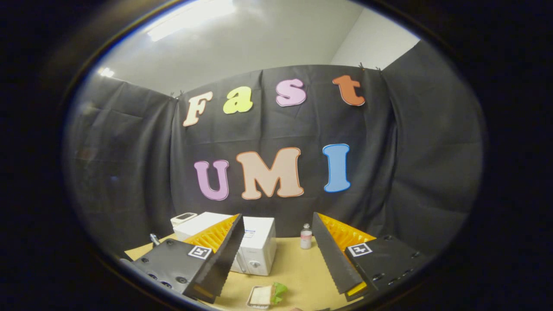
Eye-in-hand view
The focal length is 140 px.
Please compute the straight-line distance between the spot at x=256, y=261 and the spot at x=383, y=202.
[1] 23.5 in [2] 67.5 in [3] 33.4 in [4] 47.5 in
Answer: 3
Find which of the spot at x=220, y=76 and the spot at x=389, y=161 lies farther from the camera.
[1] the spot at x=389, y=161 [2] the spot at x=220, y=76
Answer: 2
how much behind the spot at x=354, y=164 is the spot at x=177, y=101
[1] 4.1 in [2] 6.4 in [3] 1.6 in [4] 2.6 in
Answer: 2
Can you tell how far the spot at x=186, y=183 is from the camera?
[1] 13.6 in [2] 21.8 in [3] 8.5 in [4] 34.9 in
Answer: 4
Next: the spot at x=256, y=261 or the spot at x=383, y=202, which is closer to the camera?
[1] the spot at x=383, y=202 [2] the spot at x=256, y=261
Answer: 2
